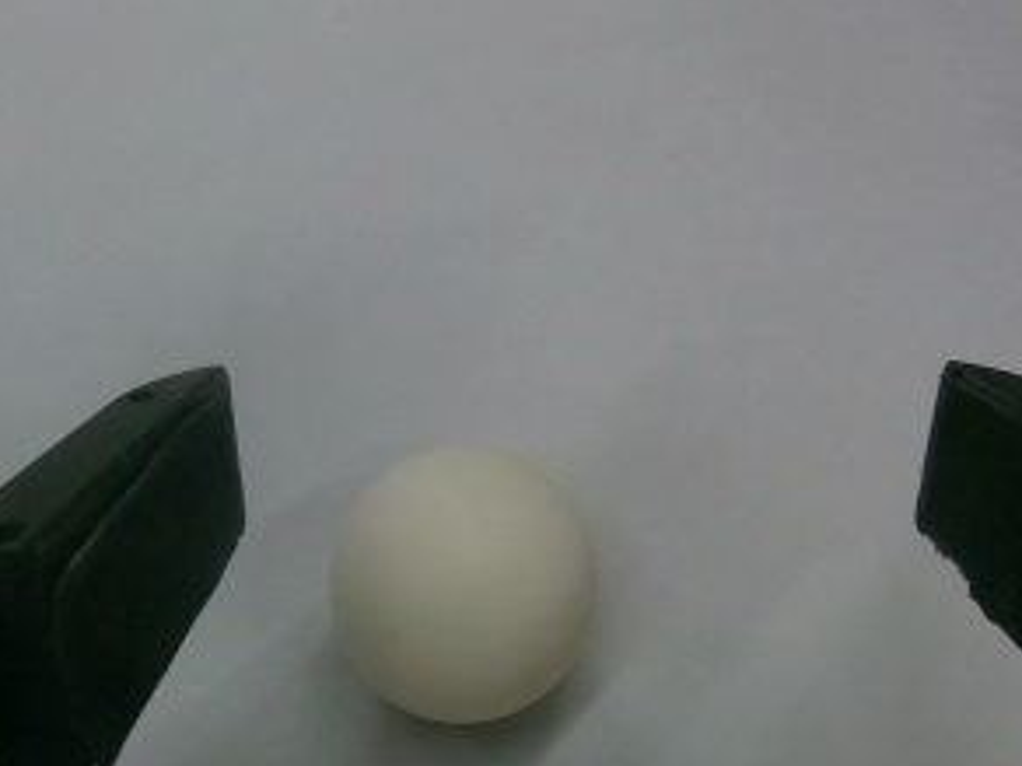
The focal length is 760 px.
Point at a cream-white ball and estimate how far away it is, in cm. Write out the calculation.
Pixel: (463, 582)
Endpoints: (462, 449), (462, 722)
Apparent size = 722 − 449 = 273 px
Actual size ≈ 3.8 cm
Distance from the camera = focal length × actual size ÷ apparent size = 760 × 3.8 ÷ 273 = 10.6 cm
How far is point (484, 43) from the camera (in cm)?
25.7
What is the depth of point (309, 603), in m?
0.133
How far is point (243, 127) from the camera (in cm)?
21.2
